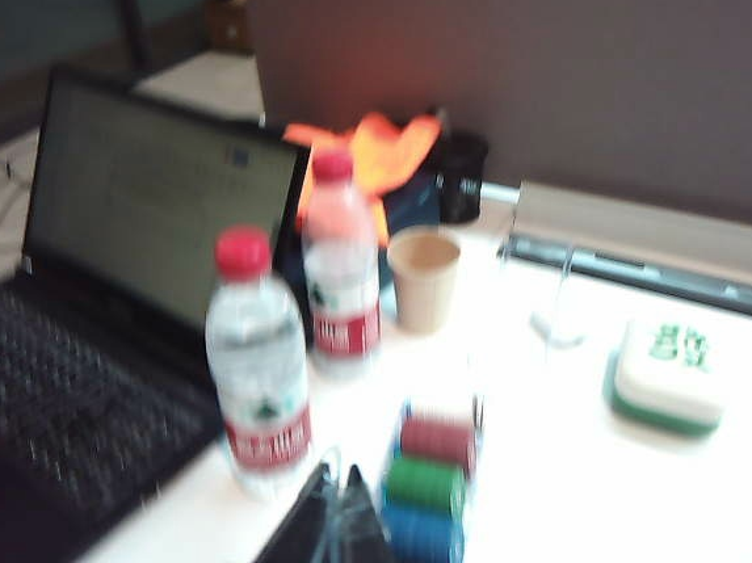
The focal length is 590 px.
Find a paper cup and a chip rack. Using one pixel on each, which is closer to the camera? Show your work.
Paper cup: pixel (423, 277), depth ~ 55.6 cm
Chip rack: pixel (429, 491), depth ~ 42.5 cm
Comparison: 42.5 < 55.6
Closer: chip rack
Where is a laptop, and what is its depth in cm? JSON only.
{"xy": [109, 302], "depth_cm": 59.9}
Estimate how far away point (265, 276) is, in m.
0.365
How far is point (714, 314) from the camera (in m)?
0.636
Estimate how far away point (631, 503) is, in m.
0.457
